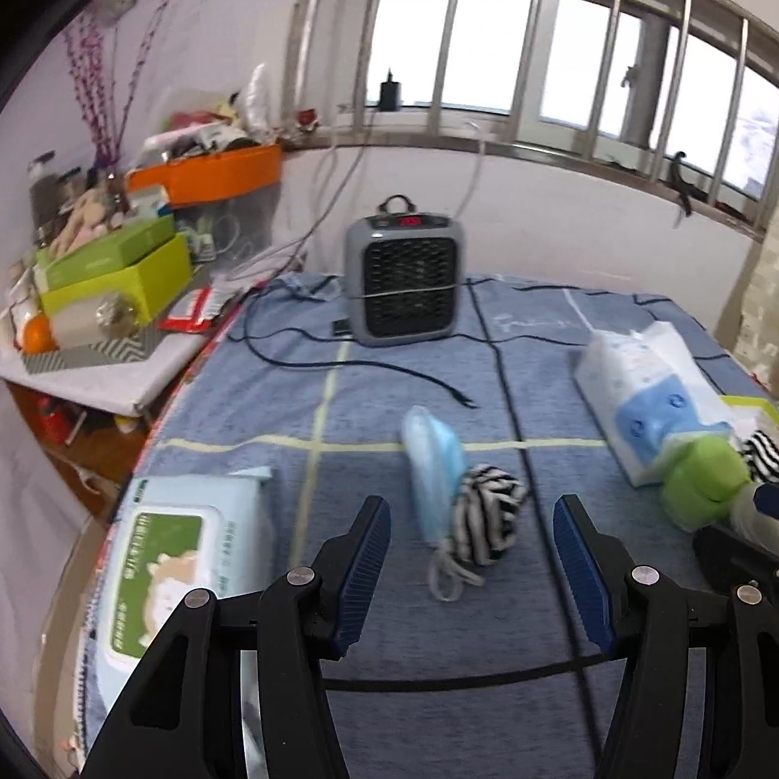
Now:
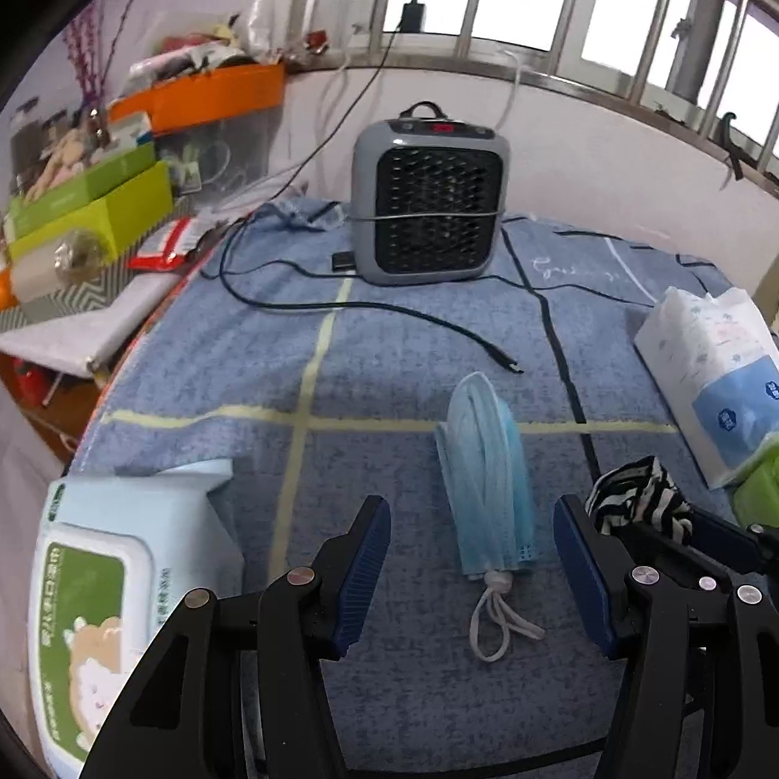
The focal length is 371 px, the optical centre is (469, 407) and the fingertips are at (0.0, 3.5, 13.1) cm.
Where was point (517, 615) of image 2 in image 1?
[465, 570]
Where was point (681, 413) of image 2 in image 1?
[608, 429]
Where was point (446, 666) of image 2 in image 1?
[412, 604]
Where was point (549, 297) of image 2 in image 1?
[503, 348]
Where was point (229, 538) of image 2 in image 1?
[269, 519]
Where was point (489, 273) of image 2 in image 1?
[456, 332]
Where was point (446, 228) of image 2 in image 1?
[418, 300]
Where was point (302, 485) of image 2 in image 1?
[317, 489]
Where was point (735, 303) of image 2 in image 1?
[656, 335]
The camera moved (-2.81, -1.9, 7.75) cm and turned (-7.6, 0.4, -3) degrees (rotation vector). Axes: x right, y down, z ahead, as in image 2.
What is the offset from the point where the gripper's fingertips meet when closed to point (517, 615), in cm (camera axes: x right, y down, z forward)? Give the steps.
In image 1: (465, 570)
Lens distortion: too large to triangulate
Depth by eye ≈ 13.2 cm
Right of the camera ≈ 2.0 cm
Down from the camera ≈ 8.4 cm
From the fingertips = (right, down, depth) - fingertips = (2.0, 8.4, 13.2) - (0.0, 3.5, 13.1) = (2.0, 4.9, 0.1) cm
Is that point where the fingertips would close? no
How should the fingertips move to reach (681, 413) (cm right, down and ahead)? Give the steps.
In image 1: (608, 429)
Lens distortion: too large to triangulate
Depth by eye ≈ 22.1 cm
Right of the camera ≈ 14.3 cm
Down from the camera ≈ 0.4 cm
From the fingertips = (right, down, depth) - fingertips = (14.3, 0.4, 22.1) - (0.0, 3.5, 13.1) = (14.3, -3.1, 9.0) cm
Is that point where the fingertips would close? no
